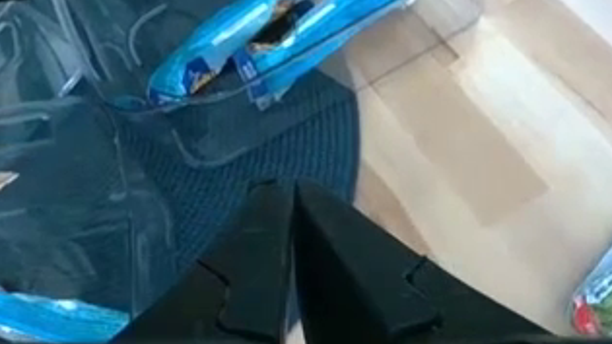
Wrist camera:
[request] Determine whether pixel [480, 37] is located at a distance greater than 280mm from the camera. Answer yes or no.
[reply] Yes
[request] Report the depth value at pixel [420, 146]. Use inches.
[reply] 15.3in
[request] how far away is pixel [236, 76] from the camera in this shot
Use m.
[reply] 0.423m
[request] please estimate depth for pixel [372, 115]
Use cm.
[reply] 40.3cm
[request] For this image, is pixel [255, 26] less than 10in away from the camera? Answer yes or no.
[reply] No
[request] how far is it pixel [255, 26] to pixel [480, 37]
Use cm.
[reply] 14.5cm
